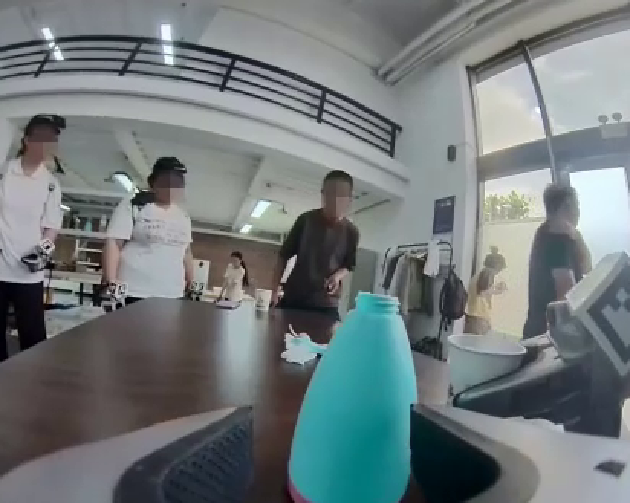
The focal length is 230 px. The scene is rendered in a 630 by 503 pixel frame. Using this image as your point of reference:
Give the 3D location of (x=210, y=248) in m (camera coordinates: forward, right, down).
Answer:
(6.538, -3.068, -0.147)

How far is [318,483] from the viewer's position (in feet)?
0.27

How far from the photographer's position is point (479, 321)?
2135 mm

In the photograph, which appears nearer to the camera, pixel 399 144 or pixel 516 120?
pixel 516 120

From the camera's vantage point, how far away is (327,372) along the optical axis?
0.348 ft

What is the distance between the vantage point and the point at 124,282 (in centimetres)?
108.7

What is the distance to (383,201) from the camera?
11.817 ft

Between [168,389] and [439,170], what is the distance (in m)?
3.25

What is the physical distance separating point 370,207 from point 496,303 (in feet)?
8.02

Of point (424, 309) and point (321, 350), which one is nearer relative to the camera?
point (321, 350)

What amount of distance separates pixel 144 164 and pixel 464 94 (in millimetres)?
4821

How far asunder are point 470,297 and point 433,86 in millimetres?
3130

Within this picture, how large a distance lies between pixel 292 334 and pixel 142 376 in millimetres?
399

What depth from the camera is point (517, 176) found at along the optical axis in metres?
2.06

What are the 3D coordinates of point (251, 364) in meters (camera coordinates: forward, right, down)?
(0.338, -0.105, 0.181)

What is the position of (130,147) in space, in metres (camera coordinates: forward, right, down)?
(2.740, -2.575, -1.552)

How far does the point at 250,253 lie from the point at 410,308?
5.46 meters

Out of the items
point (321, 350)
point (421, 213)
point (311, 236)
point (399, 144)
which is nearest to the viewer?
point (321, 350)

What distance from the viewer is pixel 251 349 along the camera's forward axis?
0.42m

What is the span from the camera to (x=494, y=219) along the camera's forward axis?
2250mm

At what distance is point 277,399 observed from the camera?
0.787ft

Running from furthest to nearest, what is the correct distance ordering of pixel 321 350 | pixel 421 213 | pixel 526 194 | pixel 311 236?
pixel 421 213 → pixel 526 194 → pixel 311 236 → pixel 321 350
